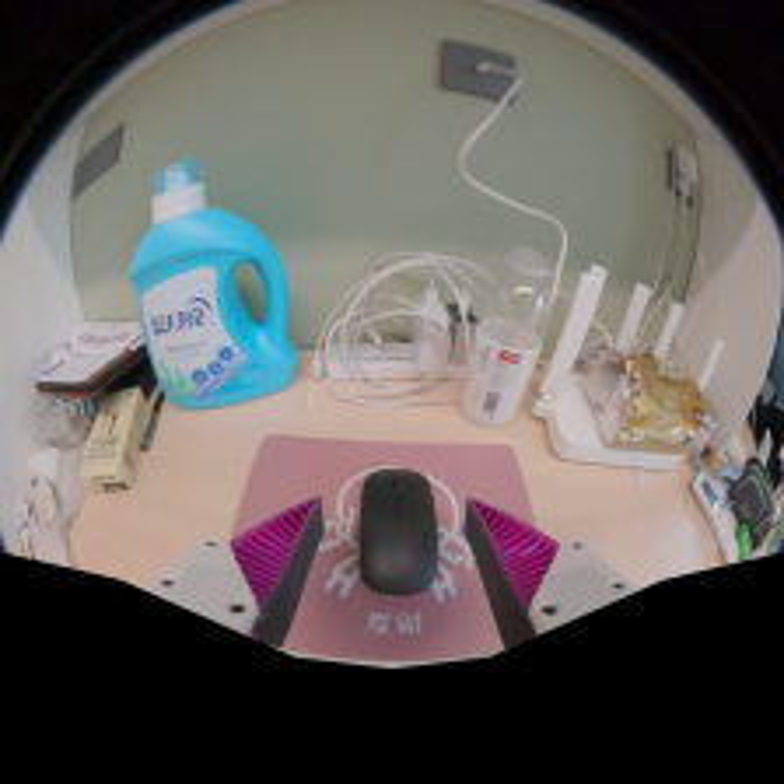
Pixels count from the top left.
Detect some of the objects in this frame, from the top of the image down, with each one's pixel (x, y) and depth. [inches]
coiled white cable: [351, 320], 15.2 in
clear plastic bottle: [509, 337], 10.1 in
blue detergent bottle: [204, 351], 10.7 in
white power strip: [397, 358], 14.5 in
white wifi router: [572, 425], 11.2 in
black computer mouse: [397, 505], 8.7 in
pink mouse pad: [341, 617], 6.7 in

